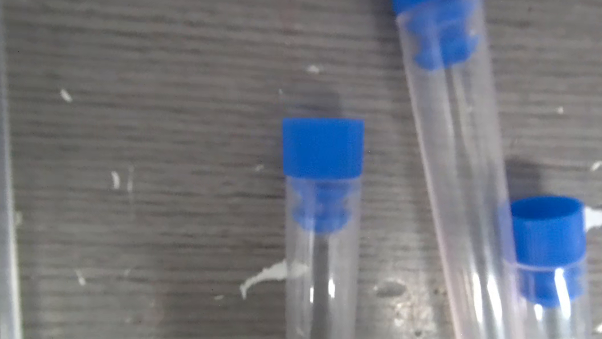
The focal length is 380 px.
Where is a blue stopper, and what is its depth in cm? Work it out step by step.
Position in the image: (549, 233)
Endpoints: (546, 196), (554, 306)
Apparent size = √((554 - 546)² + (306 - 196)²) = 110 px
True size ≈ 2.5 cm
Depth = focal length · true size / apparent size = 380 · 2.5 / 110 = 8.6 cm
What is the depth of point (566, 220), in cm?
8.0
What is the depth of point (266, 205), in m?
0.08
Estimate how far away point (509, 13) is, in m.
0.08
